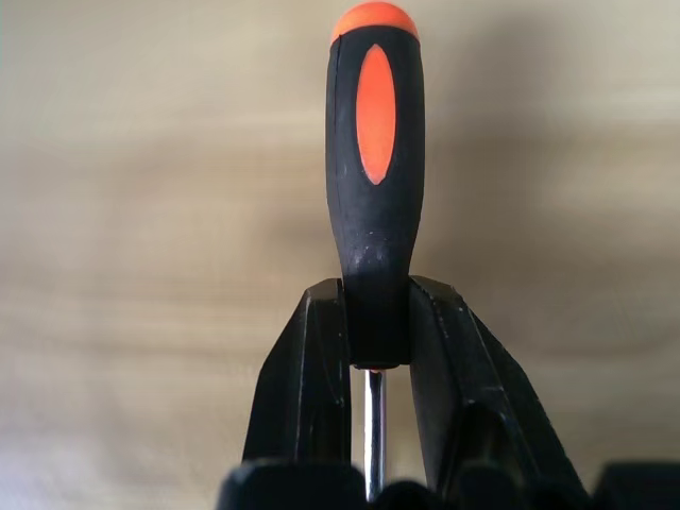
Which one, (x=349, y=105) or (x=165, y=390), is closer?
(x=349, y=105)

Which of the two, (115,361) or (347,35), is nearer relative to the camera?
(347,35)

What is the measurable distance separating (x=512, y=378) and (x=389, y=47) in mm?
70

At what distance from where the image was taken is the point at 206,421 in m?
0.146

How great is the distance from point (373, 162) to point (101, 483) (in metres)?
0.152

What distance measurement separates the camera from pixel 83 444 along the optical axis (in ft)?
0.507

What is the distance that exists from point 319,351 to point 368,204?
34mm

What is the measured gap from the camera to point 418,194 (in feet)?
0.301

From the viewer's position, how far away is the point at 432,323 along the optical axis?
7.6cm

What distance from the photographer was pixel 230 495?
0.157ft

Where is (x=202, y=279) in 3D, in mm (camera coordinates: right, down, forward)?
(-51, 9, 156)

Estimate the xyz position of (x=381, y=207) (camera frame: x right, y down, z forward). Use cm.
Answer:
(0.9, -1.0, 8.9)

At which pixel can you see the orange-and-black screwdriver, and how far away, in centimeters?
(374,181), 8.8 centimeters

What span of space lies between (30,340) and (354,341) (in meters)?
0.152

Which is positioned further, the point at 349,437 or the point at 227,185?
the point at 227,185

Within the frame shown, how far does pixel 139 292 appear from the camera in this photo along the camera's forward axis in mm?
162

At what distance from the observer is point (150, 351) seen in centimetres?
15.6

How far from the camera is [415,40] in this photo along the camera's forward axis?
3.67 inches
